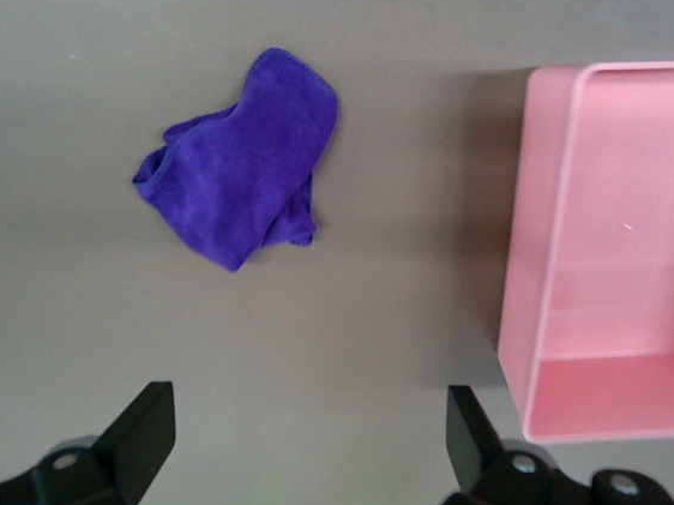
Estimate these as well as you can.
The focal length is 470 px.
Which way do you shift the gripper sideways to widen the gap between it and the pink bin at [619, 236]?
A. right
B. left
=> B
Would a person carrying the purple-blue cloth at [241, 164] over to the pink bin at [619, 236] have to move it toward the right or the left side of the photo?
A. left
B. right
=> B
